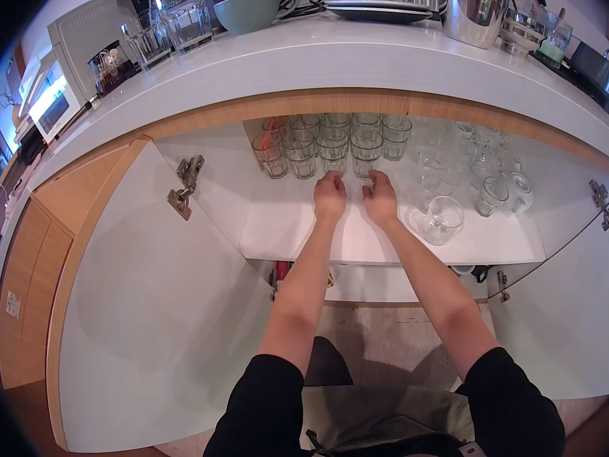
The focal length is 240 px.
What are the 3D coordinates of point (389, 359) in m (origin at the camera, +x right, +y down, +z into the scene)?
(0.316, 0.508, 0.758)

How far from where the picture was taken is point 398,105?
0.610 feet

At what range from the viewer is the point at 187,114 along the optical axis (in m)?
0.219

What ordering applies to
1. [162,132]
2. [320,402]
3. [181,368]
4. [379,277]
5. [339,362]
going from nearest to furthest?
[162,132] → [181,368] → [320,402] → [339,362] → [379,277]

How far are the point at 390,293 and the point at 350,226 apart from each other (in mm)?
408

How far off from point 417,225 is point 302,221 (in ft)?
0.934

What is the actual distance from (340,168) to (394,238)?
0.263 meters

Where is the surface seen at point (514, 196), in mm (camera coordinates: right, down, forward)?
(590, -93, 459)

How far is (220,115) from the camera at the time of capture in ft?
0.737

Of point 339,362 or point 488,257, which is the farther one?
point 339,362

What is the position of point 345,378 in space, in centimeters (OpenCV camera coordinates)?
(10.0, 39.3, 51.5)

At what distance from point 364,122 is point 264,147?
30.4 cm

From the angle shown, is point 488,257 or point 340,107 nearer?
point 340,107

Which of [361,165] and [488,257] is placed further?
[361,165]

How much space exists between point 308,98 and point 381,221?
13.73 inches

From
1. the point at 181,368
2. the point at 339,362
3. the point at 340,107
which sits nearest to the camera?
the point at 340,107

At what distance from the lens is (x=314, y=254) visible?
445mm

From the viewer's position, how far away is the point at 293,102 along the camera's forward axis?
0.203 m

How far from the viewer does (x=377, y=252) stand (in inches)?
20.35

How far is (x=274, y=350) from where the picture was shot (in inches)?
11.53

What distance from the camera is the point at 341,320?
0.876 meters

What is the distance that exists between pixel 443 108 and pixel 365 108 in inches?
3.10

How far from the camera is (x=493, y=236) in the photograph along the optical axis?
46.6cm
